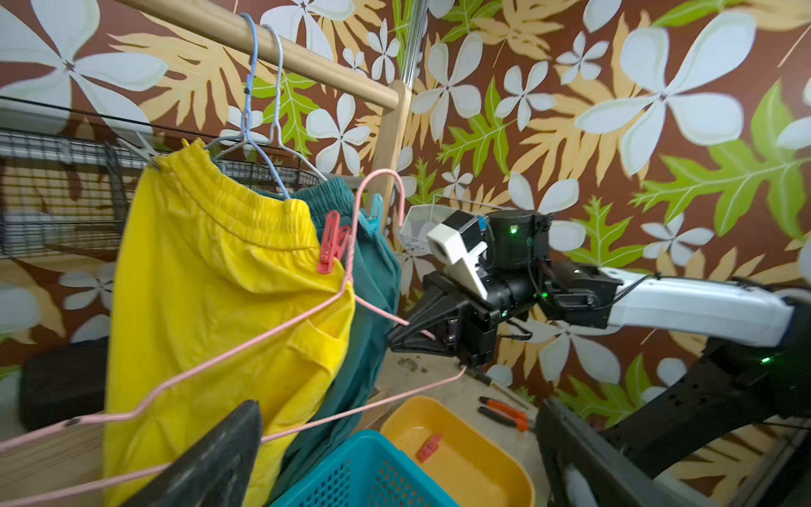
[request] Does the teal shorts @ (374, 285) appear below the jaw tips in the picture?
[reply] no
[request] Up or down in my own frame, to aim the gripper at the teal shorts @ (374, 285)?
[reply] down
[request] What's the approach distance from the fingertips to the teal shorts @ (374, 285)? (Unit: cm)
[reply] 16.3 cm
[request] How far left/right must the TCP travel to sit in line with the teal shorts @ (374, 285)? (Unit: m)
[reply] 0.028 m to the left
